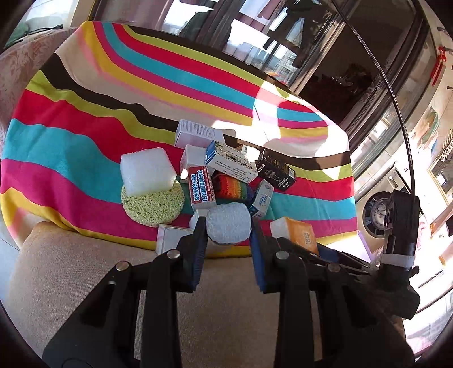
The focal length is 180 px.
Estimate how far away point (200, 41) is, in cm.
47.7
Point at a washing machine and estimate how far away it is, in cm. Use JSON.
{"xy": [371, 206], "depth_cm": 131.4}
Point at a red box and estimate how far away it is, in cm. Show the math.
Location: (198, 178)
Edge pixels: (189, 190), (212, 185)
Apparent size = √((212 − 189)² + (190 − 185)²) = 24 px
Actual size ≈ 2.7 cm
Distance = focal length × actual size ÷ apparent size = 180 × 2.7 ÷ 24 = 20.3 cm
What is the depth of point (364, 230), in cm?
132.6
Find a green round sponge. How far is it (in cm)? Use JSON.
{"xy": [151, 210], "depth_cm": 17.3}
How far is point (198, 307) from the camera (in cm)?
13.1
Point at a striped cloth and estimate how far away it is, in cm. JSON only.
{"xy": [115, 91], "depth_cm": 26.7}
